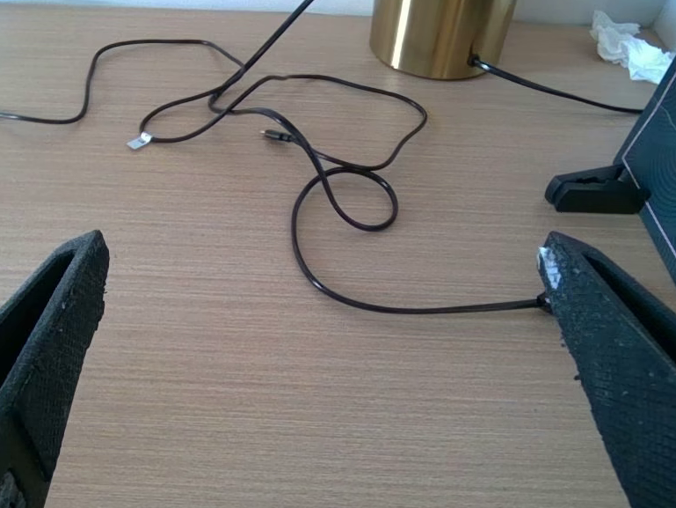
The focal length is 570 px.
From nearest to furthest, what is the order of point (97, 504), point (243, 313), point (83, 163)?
point (97, 504) → point (243, 313) → point (83, 163)

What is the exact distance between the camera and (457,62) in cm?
49.0

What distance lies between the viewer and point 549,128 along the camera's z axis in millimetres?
470

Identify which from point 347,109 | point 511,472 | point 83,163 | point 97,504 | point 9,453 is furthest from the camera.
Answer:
point 347,109

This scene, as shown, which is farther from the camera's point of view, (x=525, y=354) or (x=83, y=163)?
(x=83, y=163)

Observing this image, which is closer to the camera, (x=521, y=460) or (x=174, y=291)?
(x=521, y=460)

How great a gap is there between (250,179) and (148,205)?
0.074 meters

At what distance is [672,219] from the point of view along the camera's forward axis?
0.380 metres

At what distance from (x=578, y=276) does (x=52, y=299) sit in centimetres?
9.3

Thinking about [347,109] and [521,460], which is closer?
[521,460]

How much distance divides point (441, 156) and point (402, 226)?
3.33 inches

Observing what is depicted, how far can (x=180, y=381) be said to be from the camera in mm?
287

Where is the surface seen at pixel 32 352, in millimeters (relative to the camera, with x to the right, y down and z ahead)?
(-45, 14, 78)

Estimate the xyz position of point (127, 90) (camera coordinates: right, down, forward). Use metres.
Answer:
(-0.175, -0.137, 0.456)

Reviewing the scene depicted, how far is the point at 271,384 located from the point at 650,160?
301mm

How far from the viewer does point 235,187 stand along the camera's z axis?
0.390m

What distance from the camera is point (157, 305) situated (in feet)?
1.042

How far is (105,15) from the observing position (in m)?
0.535

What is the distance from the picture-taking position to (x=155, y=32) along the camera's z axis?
523mm

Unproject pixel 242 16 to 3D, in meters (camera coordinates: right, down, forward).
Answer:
(-0.096, -0.236, 0.556)

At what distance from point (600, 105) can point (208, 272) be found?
1.163 ft

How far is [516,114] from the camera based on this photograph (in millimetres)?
477

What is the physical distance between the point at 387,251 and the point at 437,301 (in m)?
0.047
